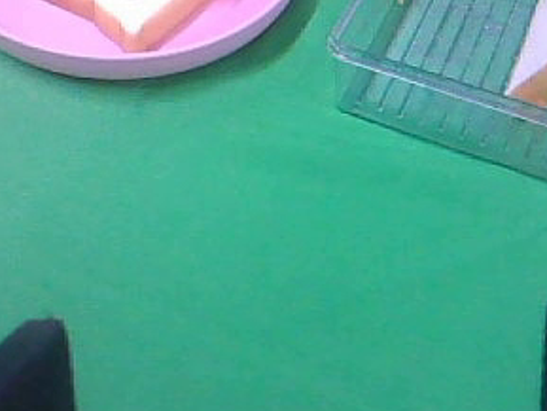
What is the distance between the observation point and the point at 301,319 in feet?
1.326

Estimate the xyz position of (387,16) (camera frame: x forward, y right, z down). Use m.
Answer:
(0.517, 0.063, -0.105)

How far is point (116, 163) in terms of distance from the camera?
0.451 m

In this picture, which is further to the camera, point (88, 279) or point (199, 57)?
point (199, 57)

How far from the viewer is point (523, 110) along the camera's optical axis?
422mm

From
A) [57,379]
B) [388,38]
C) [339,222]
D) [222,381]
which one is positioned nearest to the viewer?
[57,379]

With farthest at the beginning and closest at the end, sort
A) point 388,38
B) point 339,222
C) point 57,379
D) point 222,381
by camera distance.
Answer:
1. point 388,38
2. point 339,222
3. point 222,381
4. point 57,379

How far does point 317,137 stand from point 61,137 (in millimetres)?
124

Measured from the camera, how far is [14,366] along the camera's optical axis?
0.103 metres

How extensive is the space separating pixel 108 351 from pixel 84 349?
10 millimetres

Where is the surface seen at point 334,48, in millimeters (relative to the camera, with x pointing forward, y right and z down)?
(440, 29, -74)

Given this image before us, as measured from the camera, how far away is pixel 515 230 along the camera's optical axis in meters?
0.435

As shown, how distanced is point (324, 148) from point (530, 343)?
13.3 centimetres

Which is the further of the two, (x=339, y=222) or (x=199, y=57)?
(x=199, y=57)

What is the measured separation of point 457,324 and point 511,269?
0.040 meters

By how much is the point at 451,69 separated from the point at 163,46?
0.153m

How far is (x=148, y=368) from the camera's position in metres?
0.389

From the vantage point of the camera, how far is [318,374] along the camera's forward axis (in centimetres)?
38.9

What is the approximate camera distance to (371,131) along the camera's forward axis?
18.45 inches

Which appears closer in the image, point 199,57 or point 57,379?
point 57,379

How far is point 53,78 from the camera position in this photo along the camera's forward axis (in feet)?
1.582

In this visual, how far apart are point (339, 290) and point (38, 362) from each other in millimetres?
313

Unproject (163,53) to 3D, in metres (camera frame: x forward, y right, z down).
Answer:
(0.455, -0.053, -0.073)
